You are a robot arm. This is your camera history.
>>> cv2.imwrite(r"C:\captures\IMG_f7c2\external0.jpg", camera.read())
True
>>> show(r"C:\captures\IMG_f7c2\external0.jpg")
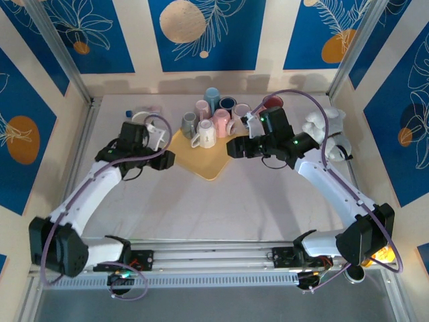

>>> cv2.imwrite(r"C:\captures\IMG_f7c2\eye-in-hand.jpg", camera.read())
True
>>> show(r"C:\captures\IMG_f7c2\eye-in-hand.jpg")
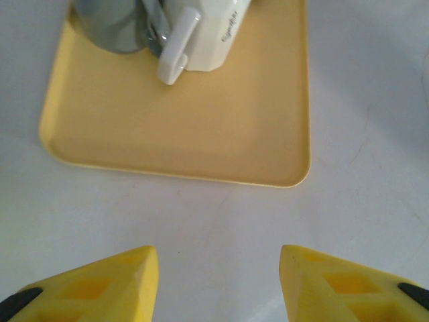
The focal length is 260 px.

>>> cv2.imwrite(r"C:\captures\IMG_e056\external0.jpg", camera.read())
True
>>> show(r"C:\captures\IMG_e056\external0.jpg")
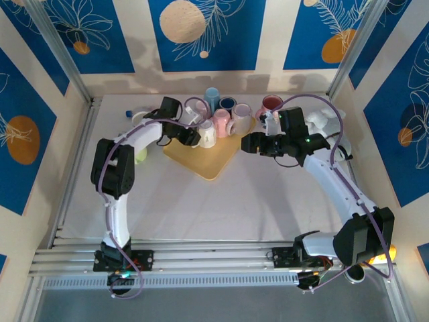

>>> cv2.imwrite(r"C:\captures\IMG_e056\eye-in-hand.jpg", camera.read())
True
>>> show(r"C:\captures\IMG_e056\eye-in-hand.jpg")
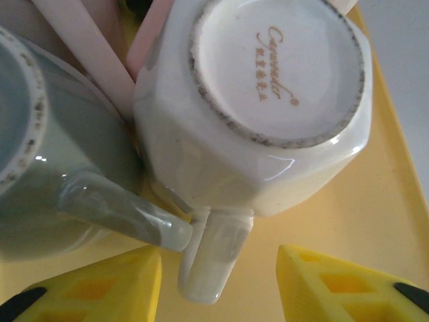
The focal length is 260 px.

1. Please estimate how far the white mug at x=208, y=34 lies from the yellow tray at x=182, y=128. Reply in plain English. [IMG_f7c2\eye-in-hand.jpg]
From the white mug at x=208, y=34 to the yellow tray at x=182, y=128 it is 9.3 centimeters.
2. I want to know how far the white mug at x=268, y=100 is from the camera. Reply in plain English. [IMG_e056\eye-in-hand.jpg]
Along the camera's viewing axis, the white mug at x=268, y=100 is 6.2 centimeters out.
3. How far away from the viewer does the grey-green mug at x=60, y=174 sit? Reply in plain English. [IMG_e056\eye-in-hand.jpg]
Relative to the camera, the grey-green mug at x=60, y=174 sits at a depth of 6.7 centimeters.
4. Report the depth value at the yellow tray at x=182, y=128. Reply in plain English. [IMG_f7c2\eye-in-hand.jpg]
Relative to the camera, the yellow tray at x=182, y=128 sits at a depth of 27.3 centimeters.
